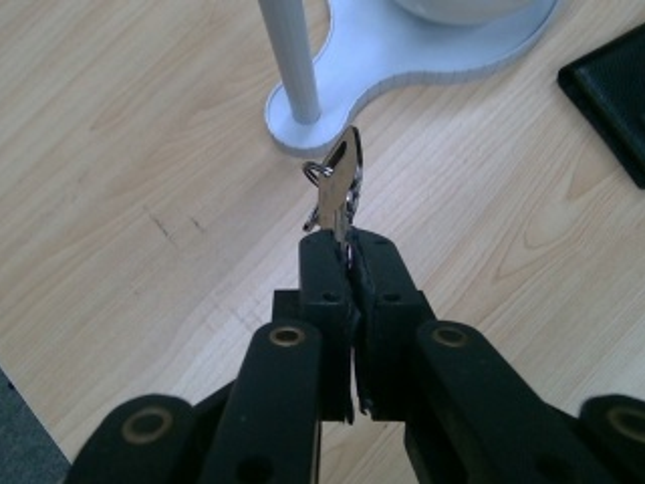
**In this picture, how far from the camera is the point at (289, 378)? No need to be exact.**
The point at (289, 378) sits 0.06 metres from the camera.

**How far away does the point at (313, 335) sit from the point where this was shot? No need to be exact.**
The z-distance from the camera to the point at (313, 335) is 0.07 metres.

**Determine whether the point at (323, 269) is positioned farther from the camera than the point at (404, 75).**
Nope

